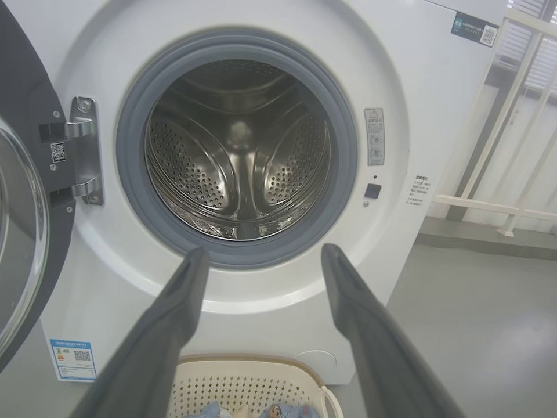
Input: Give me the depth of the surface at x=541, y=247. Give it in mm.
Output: 1512
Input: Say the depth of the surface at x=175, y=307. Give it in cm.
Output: 7.7
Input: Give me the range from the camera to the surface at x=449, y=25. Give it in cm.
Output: 34.9
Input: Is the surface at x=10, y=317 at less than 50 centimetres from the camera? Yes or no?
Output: Yes
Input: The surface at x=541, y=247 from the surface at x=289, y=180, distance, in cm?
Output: 159.6
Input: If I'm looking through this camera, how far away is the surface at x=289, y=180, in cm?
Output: 77.4
